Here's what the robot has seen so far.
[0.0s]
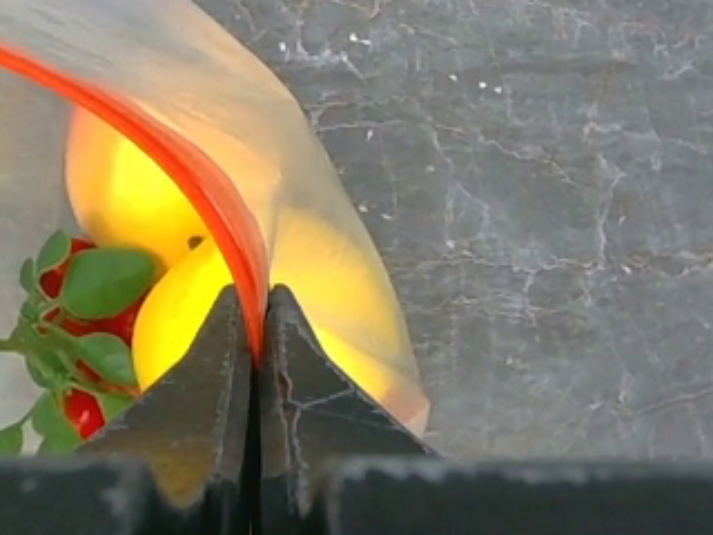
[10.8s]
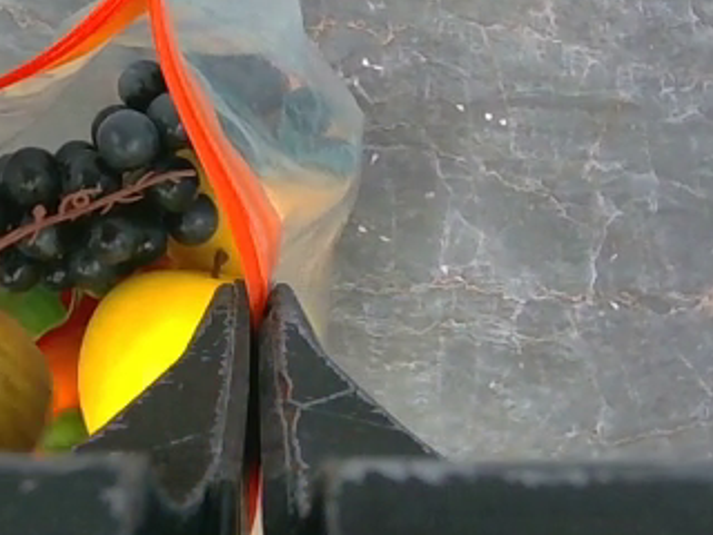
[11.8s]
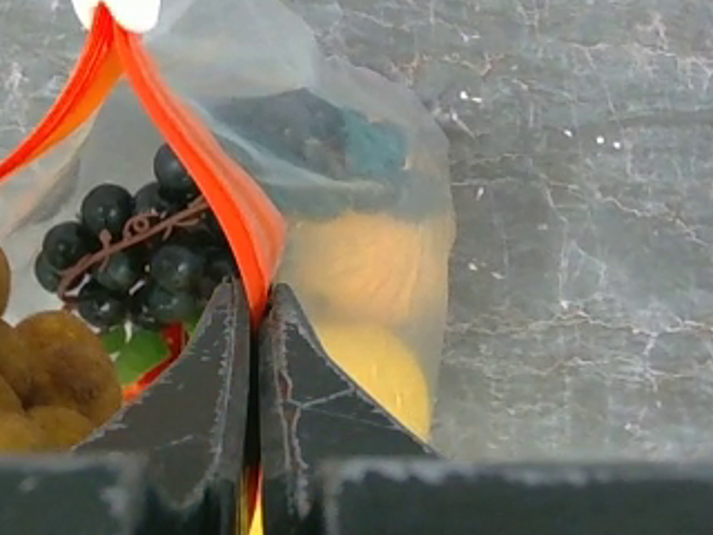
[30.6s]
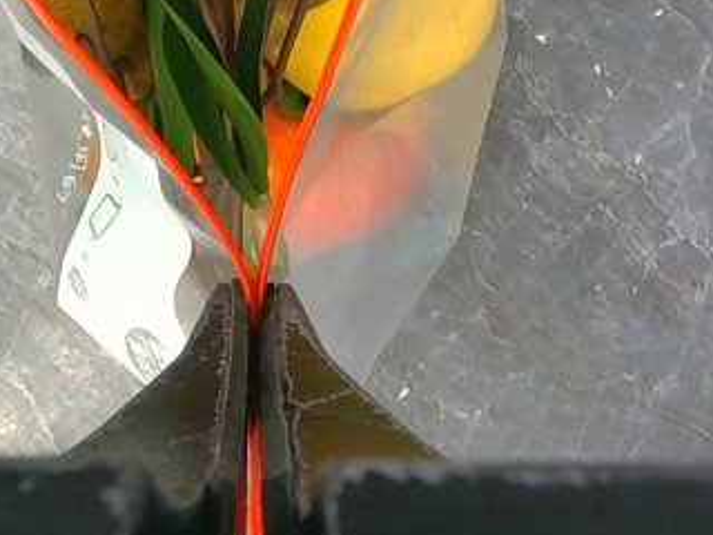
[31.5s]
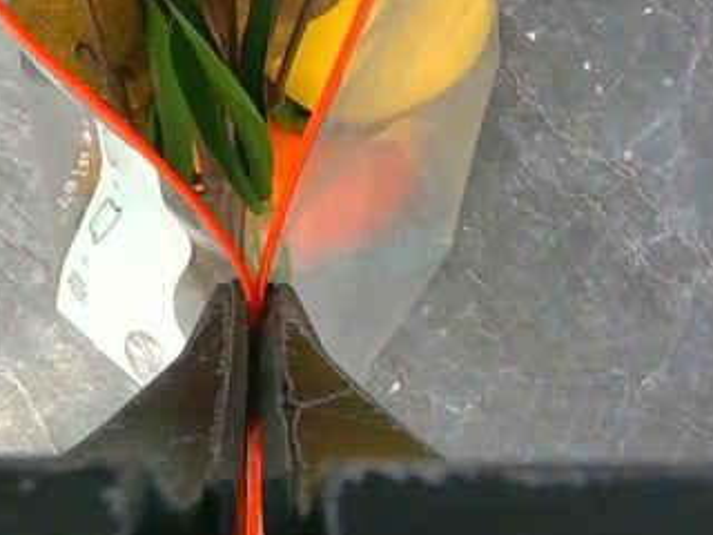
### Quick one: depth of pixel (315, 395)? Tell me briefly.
Pixel (315, 395) sits about 0.097 m away.

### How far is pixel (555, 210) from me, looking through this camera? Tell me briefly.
That's 0.370 m.

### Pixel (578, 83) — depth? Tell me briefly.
Approximately 0.359 m.

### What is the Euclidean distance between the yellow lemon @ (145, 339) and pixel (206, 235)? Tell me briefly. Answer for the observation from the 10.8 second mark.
Approximately 0.044 m.

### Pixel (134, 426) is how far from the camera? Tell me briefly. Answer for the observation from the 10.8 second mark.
Approximately 0.086 m.

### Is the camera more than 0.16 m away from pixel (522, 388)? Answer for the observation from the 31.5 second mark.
Yes.

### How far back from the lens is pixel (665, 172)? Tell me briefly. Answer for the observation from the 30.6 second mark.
It's 0.369 m away.

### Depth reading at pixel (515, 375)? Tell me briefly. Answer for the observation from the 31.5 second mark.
0.385 m from the camera.

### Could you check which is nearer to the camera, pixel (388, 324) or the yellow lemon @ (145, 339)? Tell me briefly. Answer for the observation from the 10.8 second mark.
It looks like the yellow lemon @ (145, 339) is nearer.

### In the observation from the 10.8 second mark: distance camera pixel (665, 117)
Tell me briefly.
It's 0.413 m away.

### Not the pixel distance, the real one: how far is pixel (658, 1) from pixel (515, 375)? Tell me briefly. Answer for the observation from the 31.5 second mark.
~0.165 m

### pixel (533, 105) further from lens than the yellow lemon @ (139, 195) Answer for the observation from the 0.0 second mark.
Yes.

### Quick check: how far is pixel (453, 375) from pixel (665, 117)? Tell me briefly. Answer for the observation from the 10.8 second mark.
It's about 0.155 m.

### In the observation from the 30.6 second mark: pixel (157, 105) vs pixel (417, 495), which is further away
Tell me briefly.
My answer is pixel (157, 105).

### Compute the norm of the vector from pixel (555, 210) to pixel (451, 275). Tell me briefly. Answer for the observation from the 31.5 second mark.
approx 0.051 m

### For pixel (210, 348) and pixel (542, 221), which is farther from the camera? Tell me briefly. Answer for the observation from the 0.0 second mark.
Pixel (542, 221) is farther.

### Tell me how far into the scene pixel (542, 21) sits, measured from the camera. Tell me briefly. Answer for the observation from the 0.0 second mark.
Depth: 0.394 m.

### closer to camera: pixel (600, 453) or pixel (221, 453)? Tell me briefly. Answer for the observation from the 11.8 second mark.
Pixel (221, 453), by the look of it.

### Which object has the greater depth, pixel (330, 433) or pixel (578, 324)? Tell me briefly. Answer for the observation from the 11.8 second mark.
Pixel (578, 324) is more distant.

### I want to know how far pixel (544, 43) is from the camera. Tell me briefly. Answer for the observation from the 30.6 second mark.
Looks like 0.351 m.

